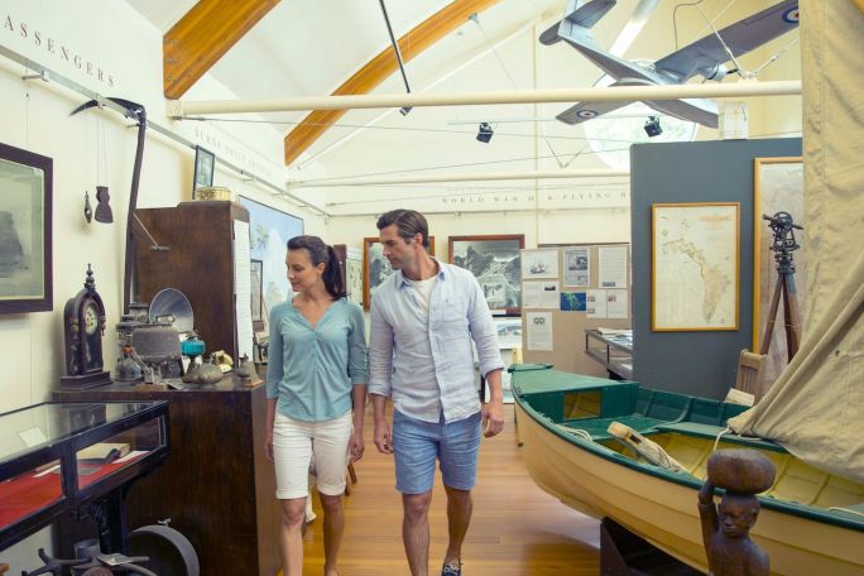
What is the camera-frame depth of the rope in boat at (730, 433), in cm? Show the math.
Edges: (712, 444), (758, 439)
Real size across the line of sight ≈ 17.9 cm
Size in pixels = √((758 - 712)² + (444 - 439)²) = 46 px
Focal length ≈ 670 px
Distance = focal length · real size / size in pixels = 670 · 17.9 / 46 = 260.7 cm
